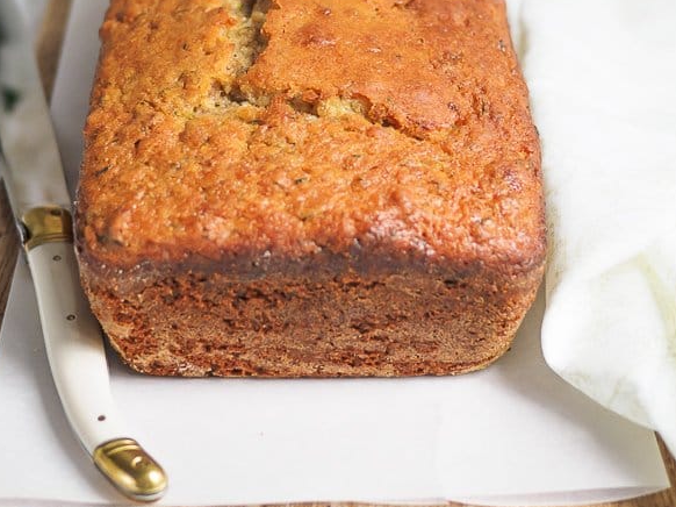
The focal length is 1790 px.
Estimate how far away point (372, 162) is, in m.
0.462
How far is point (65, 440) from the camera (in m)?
0.449
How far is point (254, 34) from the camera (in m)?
0.505
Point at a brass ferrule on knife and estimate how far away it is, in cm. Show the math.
Pixel: (131, 469)
Edges: (98, 445), (163, 493)
Size in pixels = sqrt((163 - 98)^2 + (493 - 445)^2) = 81 px
Physical size: about 1.9 cm
Distance = focal length * physical size / size in pixels = 1790 * 1.9 / 81 = 42.0 cm
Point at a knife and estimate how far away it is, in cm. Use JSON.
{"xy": [57, 254], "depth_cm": 48.9}
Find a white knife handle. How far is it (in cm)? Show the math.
Pixel: (86, 368)
Edges: (27, 215), (134, 497)
Size in pixels = sqrt((134 - 27)^2 + (497 - 215)^2) = 302 px
Physical size: about 7.7 cm
Distance = focal length * physical size / size in pixels = 1790 * 7.7 / 302 = 45.6 cm
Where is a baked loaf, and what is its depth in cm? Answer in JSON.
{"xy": [308, 131], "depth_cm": 46.9}
